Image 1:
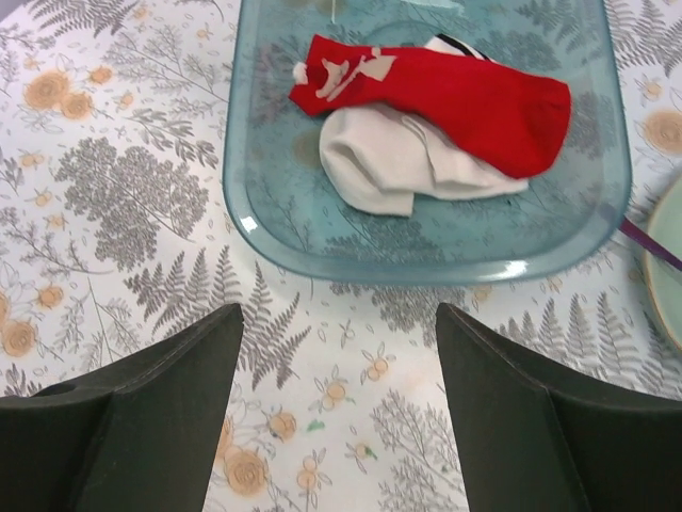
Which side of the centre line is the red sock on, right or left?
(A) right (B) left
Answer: A
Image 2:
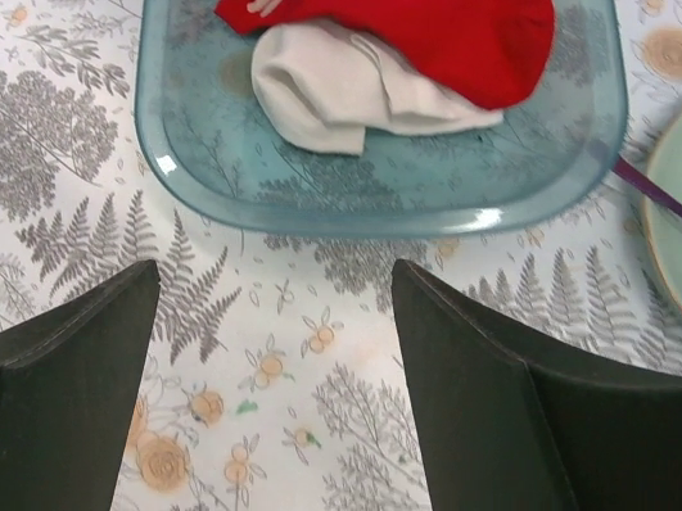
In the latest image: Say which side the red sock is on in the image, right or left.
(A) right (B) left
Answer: A
